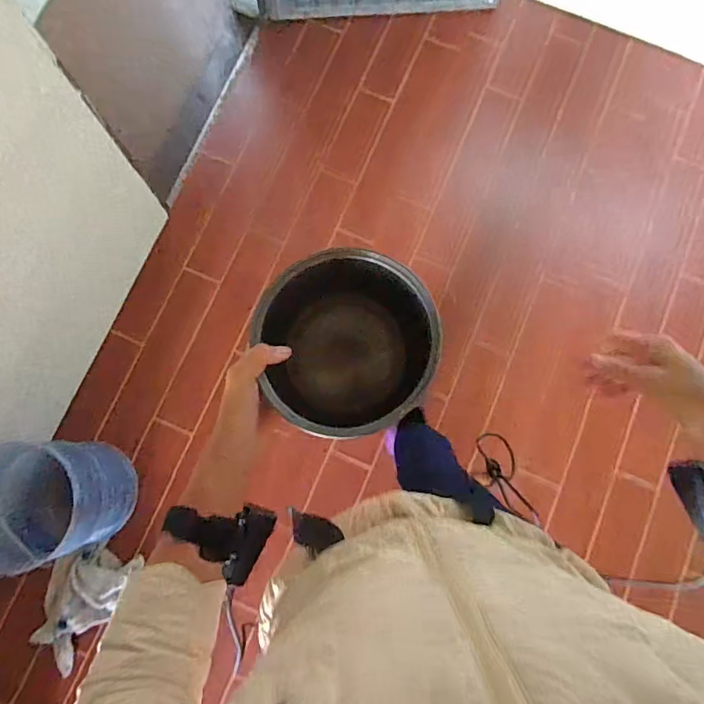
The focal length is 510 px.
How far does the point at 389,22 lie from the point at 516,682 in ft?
6.617

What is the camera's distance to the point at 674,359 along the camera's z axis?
47.0cm

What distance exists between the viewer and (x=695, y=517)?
47.3cm

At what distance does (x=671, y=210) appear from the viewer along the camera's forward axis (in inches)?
66.85

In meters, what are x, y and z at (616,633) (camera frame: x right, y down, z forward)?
(0.117, 0.124, 0.230)

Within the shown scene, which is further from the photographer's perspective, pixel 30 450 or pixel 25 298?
pixel 30 450

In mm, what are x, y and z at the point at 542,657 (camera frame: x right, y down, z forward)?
(78, 126, 213)

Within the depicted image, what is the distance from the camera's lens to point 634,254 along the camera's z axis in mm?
1661

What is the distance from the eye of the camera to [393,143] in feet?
5.440

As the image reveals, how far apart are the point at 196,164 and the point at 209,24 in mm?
825

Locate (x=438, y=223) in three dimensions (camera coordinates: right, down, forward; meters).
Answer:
(0.272, -0.407, 1.594)

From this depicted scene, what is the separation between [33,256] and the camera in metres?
1.137

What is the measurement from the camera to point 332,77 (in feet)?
5.576

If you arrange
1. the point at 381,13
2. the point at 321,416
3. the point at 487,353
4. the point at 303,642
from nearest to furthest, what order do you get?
1. the point at 303,642
2. the point at 321,416
3. the point at 487,353
4. the point at 381,13

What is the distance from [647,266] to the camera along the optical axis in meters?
1.654

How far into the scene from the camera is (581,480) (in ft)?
4.896

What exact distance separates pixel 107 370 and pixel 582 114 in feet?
5.751

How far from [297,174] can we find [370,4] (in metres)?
0.642

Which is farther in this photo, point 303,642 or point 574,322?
point 574,322

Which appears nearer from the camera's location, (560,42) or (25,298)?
(25,298)

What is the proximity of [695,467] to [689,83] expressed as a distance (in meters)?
1.850

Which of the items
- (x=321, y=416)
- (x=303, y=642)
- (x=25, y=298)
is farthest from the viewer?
(x=25, y=298)

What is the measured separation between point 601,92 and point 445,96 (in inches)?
21.37
